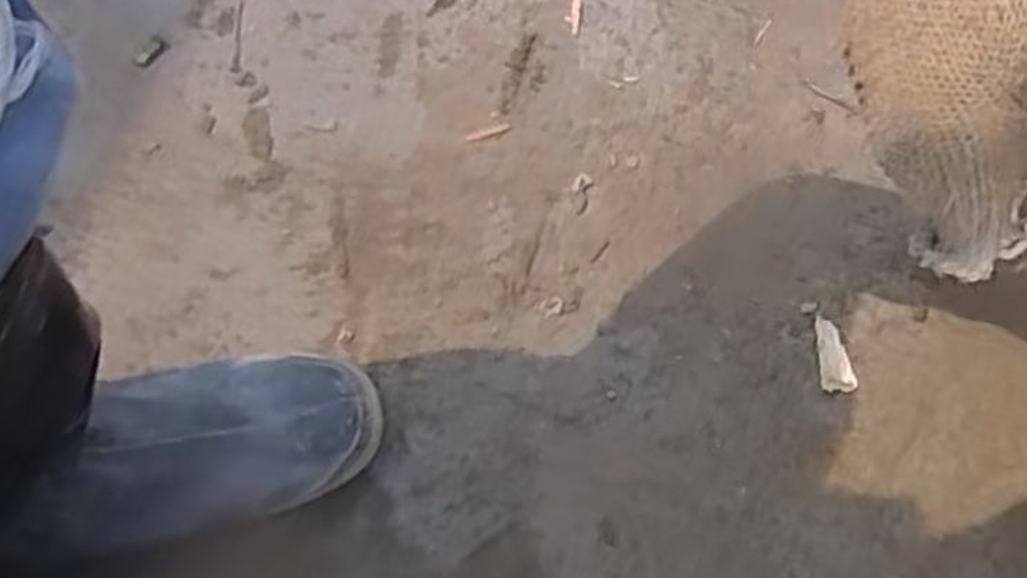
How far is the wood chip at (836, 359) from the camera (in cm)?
59.4
